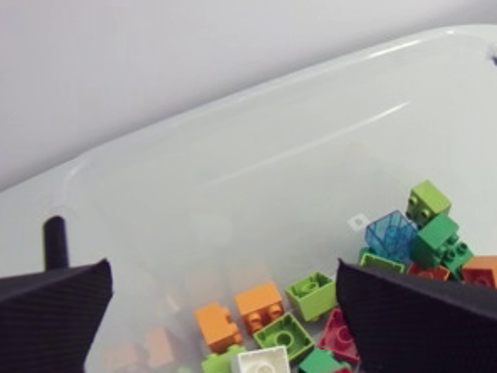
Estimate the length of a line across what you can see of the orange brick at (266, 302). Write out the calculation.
Actual size ≈ 3.1 cm
Edges: (242, 315), (281, 295)
Size in the image = sqrt((281 - 242)^2 + (315 - 295)^2) = 44 px
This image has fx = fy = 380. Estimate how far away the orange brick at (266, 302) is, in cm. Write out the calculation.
Depth = focal length * actual size / size in the image = 380 * 3.1 / 44 = 26.8 cm
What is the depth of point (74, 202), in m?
0.17
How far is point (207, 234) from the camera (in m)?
0.22
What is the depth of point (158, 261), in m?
0.22
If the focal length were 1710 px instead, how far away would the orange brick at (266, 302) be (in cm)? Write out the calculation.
Depth = focal length * actual size / size in the image = 1710 * 3.1 / 44 = 120.5 cm
